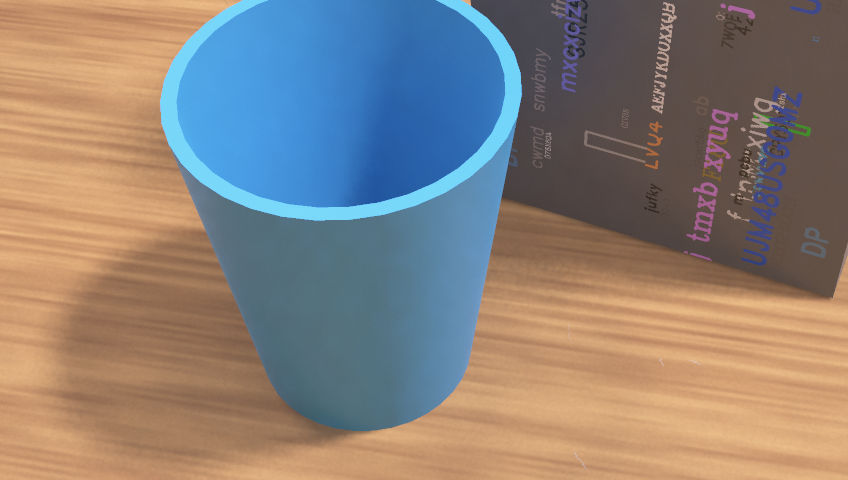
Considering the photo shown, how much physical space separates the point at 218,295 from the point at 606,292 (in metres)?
0.089

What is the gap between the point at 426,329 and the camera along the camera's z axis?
28.3 centimetres

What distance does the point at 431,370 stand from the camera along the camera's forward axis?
0.976ft

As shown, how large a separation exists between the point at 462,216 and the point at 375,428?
0.224 ft

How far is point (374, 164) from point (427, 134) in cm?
1.7

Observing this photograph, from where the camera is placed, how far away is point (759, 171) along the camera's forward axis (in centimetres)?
31.1

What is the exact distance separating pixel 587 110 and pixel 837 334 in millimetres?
74

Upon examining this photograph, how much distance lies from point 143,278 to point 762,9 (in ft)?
0.502

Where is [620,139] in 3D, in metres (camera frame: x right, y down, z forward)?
(0.043, -0.022, 0.322)

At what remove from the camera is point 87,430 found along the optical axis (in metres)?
0.312

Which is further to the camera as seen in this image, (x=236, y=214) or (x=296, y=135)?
(x=296, y=135)

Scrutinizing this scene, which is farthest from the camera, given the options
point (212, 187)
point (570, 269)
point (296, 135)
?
point (570, 269)

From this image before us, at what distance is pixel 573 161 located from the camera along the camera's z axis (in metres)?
0.333

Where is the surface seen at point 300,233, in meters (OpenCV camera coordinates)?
(-0.021, -0.001, 0.250)

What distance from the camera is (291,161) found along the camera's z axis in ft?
1.018

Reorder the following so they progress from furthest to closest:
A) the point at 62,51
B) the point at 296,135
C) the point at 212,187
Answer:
the point at 62,51 > the point at 296,135 > the point at 212,187

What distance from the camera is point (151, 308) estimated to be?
33.4 cm

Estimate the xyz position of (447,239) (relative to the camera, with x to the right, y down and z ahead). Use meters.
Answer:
(0.004, 0.000, 0.262)

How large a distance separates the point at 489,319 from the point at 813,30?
0.318 feet

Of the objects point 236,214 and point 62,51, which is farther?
point 62,51

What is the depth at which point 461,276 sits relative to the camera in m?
0.277

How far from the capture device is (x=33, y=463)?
1.006 feet

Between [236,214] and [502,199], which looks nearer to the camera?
[236,214]
